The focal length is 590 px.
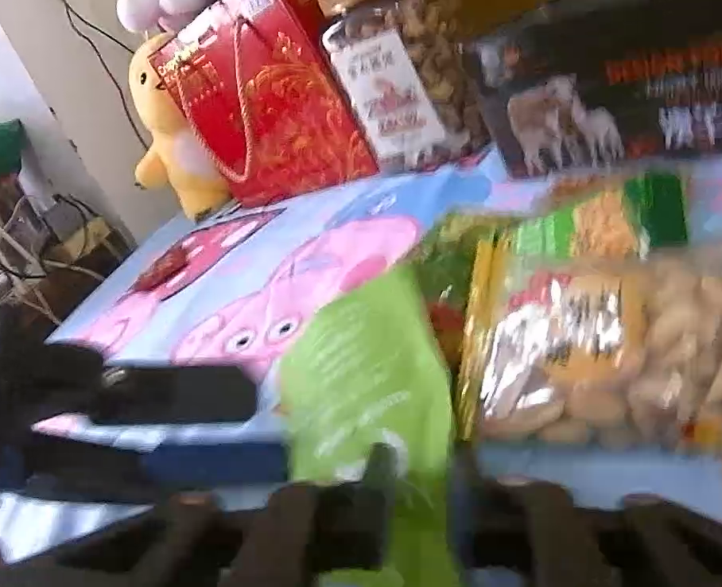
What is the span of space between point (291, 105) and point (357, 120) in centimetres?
6.5

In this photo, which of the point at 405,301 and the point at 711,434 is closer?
the point at 711,434

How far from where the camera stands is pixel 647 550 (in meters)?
0.07

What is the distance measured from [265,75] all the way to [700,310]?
42.1cm

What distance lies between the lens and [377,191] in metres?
0.43

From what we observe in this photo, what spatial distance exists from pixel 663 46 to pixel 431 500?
0.709 feet

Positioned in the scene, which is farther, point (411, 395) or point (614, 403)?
point (411, 395)

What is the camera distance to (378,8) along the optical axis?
37.9 cm

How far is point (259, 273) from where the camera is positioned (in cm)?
40.2

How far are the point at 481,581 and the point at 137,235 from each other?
2.776 ft

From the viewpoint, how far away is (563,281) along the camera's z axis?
0.540 feet

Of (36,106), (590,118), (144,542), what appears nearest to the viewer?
(144,542)

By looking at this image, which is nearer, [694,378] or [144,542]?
[144,542]

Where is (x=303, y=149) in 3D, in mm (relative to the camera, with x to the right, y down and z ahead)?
(-51, -125, 508)

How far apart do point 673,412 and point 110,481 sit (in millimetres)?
183

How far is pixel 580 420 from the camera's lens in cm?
14.0

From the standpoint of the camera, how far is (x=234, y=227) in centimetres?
56.1

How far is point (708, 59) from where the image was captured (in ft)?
0.69

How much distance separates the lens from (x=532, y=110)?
0.29 metres

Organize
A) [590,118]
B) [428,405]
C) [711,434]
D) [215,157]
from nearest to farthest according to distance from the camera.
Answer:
[711,434], [428,405], [590,118], [215,157]

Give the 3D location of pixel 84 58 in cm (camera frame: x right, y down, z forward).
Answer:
(-42.6, -35.7, 78.4)

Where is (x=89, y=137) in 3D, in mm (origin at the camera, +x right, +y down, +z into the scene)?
(-411, -235, 806)

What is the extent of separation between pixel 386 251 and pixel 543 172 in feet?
0.32
